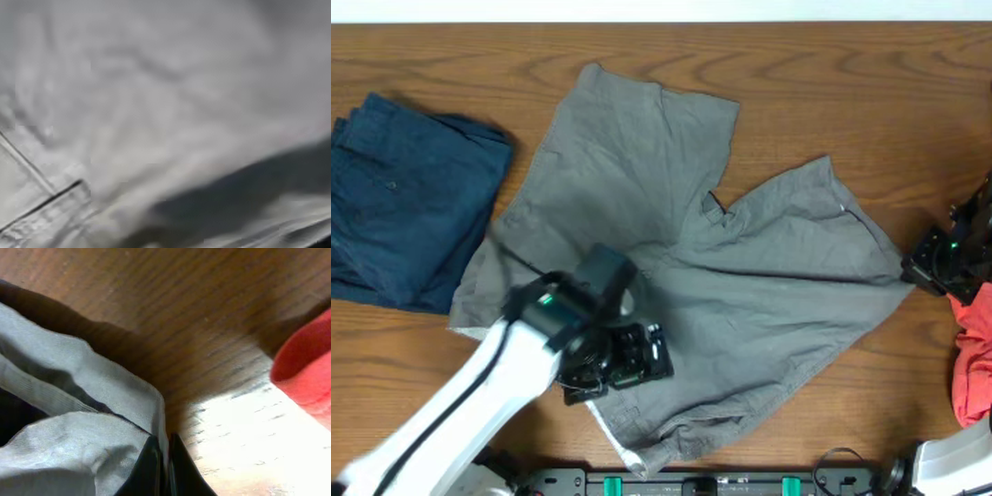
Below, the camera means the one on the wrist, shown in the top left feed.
Of the surface at x=279, y=165 and the grey cloth @ x=143, y=91, the one farther from the camera is the surface at x=279, y=165.
The surface at x=266, y=226 is farther from the camera than the surface at x=5, y=141 by 3.0 inches.
From the viewpoint of this photo, the surface at x=103, y=166 is 6.7 inches away.
Along the camera's viewing axis, the surface at x=260, y=246 is 9.0 inches out.
The distance from the camera to the surface at x=62, y=34 is 5.3 inches.
Relative to the camera, the surface at x=248, y=235 sits at a depth of 8.6 inches.
